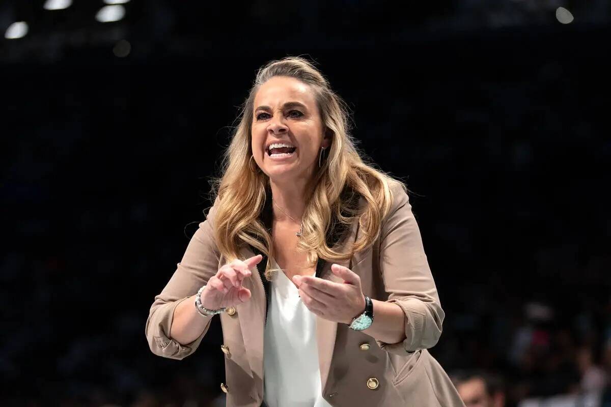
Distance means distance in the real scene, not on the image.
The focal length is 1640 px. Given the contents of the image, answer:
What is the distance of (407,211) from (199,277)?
18.9 inches

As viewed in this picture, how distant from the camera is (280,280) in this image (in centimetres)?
354

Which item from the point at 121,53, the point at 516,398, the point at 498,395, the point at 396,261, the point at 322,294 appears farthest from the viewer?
the point at 121,53

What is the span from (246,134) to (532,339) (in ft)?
21.6

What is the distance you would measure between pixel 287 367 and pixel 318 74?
73 centimetres

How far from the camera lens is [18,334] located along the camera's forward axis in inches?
499

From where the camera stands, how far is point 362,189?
3633 millimetres

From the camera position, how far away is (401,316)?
124 inches

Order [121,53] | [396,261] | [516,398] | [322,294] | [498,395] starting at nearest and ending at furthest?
[322,294] < [396,261] < [498,395] < [516,398] < [121,53]

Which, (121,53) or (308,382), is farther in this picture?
(121,53)

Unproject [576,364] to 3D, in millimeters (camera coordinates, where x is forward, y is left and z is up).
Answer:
(9312, -1541, -913)

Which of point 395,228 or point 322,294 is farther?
point 395,228

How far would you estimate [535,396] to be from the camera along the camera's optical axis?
8.74 meters

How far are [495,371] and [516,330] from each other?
3.40 ft

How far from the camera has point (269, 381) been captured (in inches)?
138

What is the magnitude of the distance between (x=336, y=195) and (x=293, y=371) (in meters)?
0.42

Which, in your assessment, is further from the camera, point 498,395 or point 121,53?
point 121,53

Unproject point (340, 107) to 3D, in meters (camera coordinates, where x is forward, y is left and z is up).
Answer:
(4.04, -0.09, 0.24)

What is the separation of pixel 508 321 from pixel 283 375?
24.8ft

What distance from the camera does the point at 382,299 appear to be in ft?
11.6

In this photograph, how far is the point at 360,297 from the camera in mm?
2990

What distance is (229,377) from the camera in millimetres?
3539

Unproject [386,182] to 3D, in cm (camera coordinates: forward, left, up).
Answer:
(362, -18, 5)
